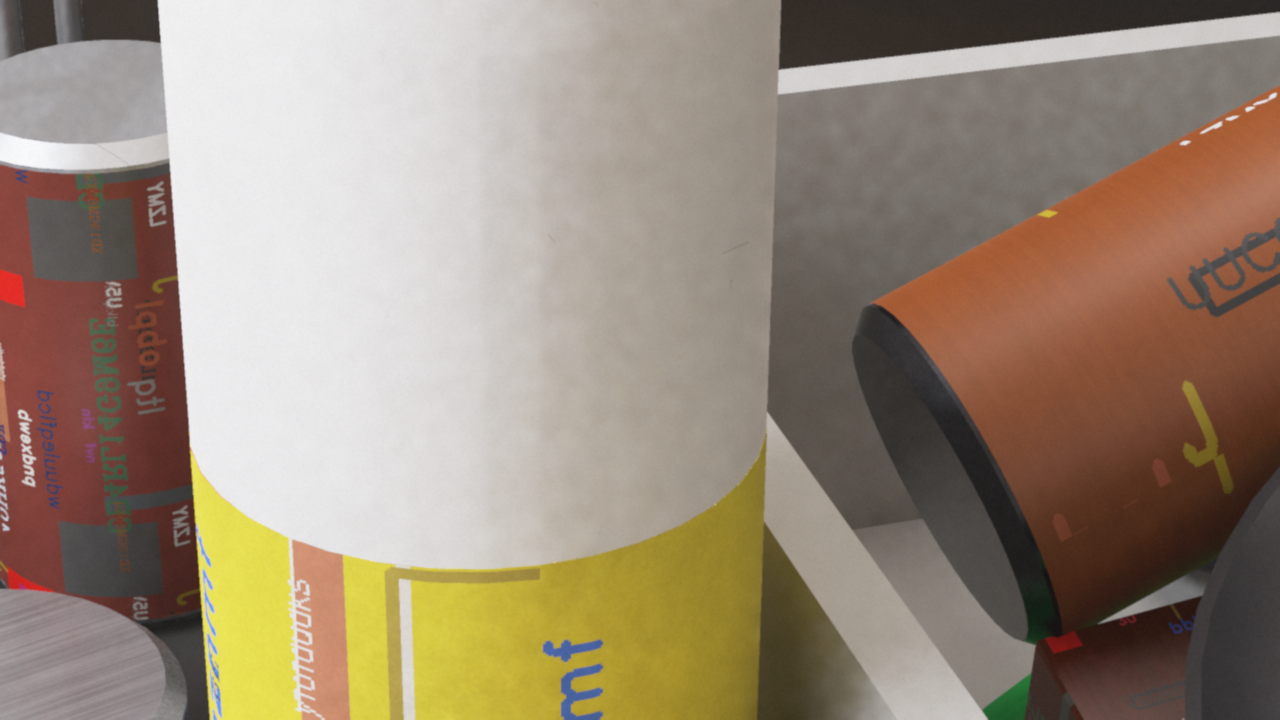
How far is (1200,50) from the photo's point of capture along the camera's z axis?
67.7 cm

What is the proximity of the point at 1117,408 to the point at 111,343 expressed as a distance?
0.228m

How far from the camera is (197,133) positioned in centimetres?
40.0

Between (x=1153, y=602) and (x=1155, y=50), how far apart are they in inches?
5.04

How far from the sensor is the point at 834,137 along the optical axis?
2.158 ft

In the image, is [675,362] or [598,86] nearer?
[598,86]

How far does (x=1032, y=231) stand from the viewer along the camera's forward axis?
550 mm

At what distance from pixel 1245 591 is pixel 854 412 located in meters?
0.193

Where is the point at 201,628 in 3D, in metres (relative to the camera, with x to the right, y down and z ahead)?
(-0.101, 0.062, 0.675)

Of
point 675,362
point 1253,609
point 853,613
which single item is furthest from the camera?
point 1253,609

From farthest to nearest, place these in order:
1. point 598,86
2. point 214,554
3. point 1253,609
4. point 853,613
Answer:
point 1253,609
point 853,613
point 214,554
point 598,86

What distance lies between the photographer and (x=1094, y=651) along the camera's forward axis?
542mm

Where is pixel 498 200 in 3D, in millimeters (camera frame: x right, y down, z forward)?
(-19, -21, 384)

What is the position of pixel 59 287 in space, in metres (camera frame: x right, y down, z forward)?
(-0.124, -0.016, 0.628)

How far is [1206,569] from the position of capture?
667 millimetres

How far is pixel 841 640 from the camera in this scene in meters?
0.460

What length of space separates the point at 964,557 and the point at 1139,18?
0.445 metres

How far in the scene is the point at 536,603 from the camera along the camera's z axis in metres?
0.414

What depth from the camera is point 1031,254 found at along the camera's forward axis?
54.3 centimetres

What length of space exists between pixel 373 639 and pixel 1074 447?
158mm

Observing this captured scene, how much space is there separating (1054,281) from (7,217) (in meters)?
0.229

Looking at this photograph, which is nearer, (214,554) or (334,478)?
(334,478)
